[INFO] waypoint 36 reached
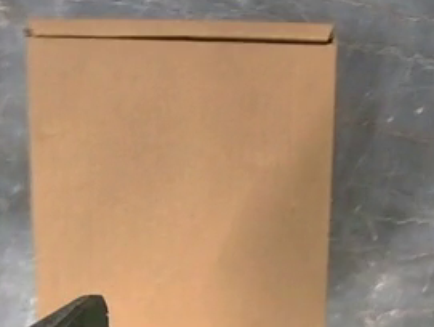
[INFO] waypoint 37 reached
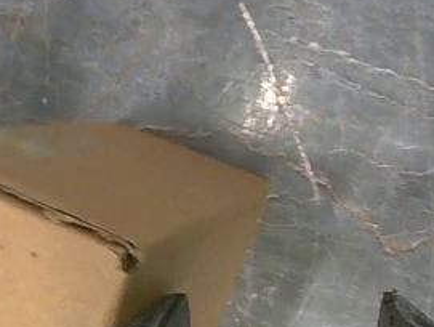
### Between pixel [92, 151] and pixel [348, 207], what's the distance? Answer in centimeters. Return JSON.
{"estimate_cm": 8.5}

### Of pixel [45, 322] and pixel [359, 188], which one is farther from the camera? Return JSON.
{"estimate": "pixel [359, 188]"}

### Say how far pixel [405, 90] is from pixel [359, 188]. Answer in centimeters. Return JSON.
{"estimate_cm": 3.5}

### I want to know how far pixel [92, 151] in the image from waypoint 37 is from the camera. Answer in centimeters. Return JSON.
{"estimate_cm": 17.3}

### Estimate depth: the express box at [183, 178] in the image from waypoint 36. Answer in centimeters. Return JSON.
{"estimate_cm": 21.4}

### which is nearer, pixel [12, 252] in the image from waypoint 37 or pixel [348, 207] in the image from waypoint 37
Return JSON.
{"estimate": "pixel [12, 252] in the image from waypoint 37"}

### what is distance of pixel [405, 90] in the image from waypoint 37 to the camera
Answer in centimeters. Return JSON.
{"estimate_cm": 19.7}

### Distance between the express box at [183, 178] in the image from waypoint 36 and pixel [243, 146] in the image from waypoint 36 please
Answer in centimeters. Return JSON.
{"estimate_cm": 2.3}

